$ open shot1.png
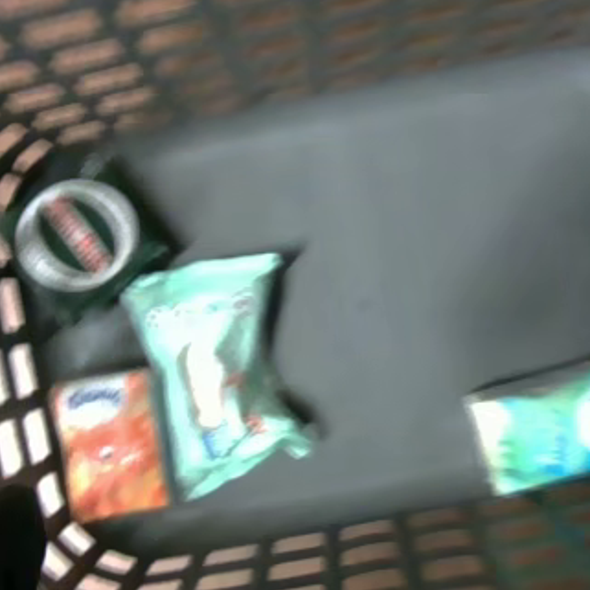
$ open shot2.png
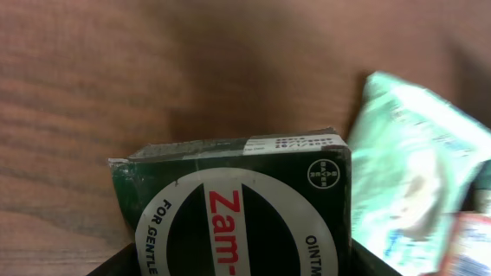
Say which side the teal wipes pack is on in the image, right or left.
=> right
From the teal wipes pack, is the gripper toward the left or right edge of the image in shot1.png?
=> right
